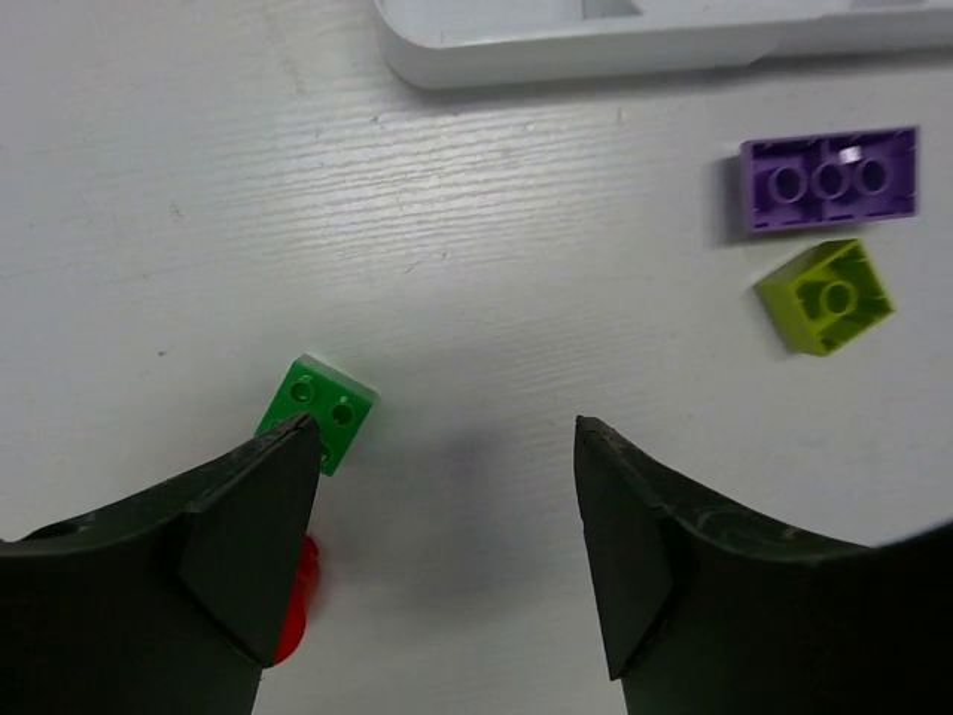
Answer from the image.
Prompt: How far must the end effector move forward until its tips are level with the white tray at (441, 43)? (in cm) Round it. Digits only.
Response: 10

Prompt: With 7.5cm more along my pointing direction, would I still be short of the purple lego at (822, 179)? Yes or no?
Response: Yes.

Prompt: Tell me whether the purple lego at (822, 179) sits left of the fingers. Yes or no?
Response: No.

